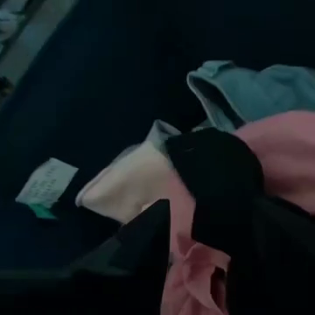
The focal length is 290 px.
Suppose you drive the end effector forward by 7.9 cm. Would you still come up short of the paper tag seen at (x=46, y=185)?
Yes.
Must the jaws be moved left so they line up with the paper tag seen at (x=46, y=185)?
Yes.
